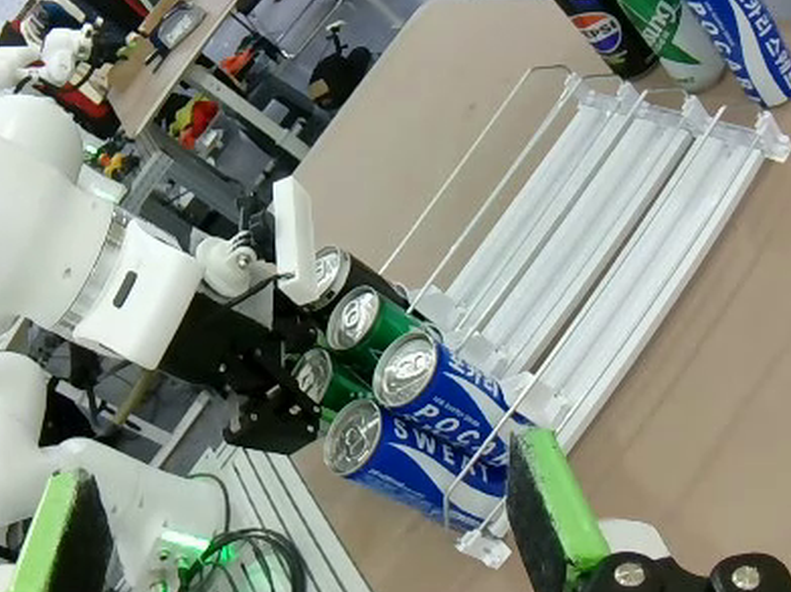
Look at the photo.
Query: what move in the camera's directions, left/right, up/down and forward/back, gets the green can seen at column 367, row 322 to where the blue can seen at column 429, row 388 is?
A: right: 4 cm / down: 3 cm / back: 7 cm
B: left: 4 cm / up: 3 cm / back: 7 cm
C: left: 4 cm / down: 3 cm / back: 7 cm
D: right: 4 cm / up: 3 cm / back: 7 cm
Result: A: right: 4 cm / down: 3 cm / back: 7 cm
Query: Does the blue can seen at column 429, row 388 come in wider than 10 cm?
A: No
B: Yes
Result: A: No
